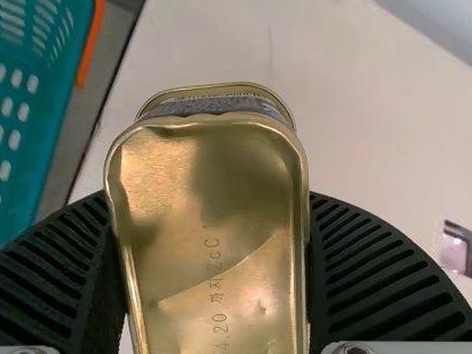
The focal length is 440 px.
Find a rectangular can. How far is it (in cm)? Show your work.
Location: (205, 177)
Opposite edges: (123, 265), (304, 249)
Size in the image = sqrt((304 - 123)^2 + (265 - 249)^2) = 182 px
Actual size: about 4.5 cm
Depth = focal length * actual size / size in the image = 440 * 4.5 / 182 = 10.9 cm
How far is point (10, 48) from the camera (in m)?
0.511
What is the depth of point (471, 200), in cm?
50.6
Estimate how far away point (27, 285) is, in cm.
9.1
